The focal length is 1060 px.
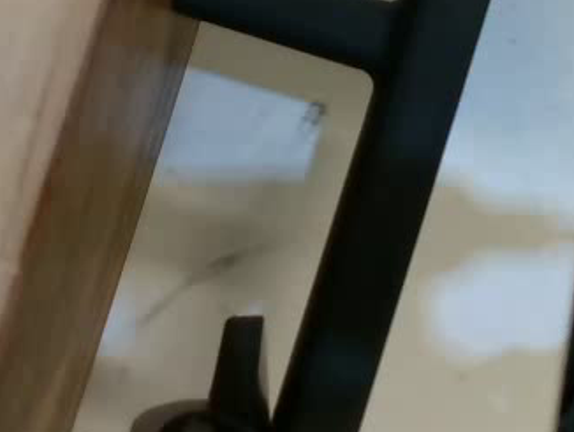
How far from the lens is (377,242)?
194 mm

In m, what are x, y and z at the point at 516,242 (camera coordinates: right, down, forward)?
(0.069, 0.008, 0.318)

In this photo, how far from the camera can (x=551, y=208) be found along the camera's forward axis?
1.049 feet

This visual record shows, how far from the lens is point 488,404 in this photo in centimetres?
31.8

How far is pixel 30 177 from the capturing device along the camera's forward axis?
0.135 m

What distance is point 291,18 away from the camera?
19.4cm

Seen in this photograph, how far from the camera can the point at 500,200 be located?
1.039ft

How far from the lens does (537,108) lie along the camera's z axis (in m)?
0.317

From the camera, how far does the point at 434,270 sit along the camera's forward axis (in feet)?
1.029

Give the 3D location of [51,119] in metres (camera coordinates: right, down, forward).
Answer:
(-0.030, -0.012, 0.135)

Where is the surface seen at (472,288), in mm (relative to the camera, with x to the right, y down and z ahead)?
(55, 21, 316)

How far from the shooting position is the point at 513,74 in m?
0.316
